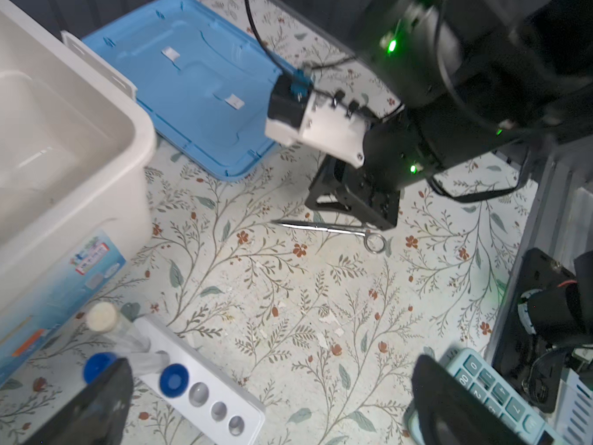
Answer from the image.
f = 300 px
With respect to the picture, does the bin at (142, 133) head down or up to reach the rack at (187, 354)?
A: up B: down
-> B
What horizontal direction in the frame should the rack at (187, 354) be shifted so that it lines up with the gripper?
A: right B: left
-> A
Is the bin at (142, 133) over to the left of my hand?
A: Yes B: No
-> A
